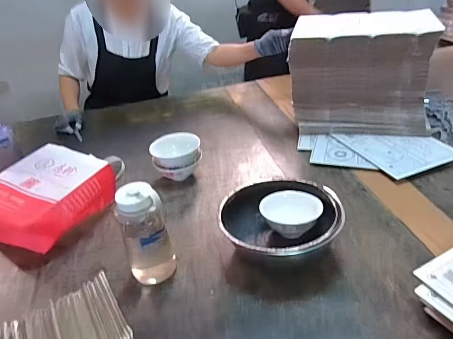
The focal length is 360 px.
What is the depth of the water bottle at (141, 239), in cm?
69.1
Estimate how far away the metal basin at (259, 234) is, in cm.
74.9
